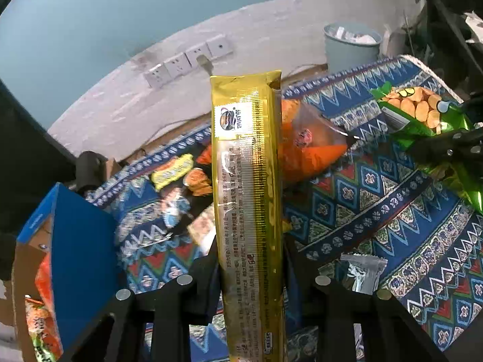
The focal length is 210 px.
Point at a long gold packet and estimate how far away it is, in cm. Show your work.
Pixel: (246, 196)
Opposite edges: (217, 234), (282, 232)
Span in the image = sqrt((282 - 217)^2 + (234 - 232)^2) = 65 px
True span: about 2.9 cm
Distance from the camera = focal length * true span / span in the image = 210 * 2.9 / 65 = 9.4 cm
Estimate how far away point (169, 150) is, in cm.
28.0
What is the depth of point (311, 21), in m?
0.642
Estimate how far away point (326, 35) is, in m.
0.579
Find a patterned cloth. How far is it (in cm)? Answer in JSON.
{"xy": [405, 230], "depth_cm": 18.3}
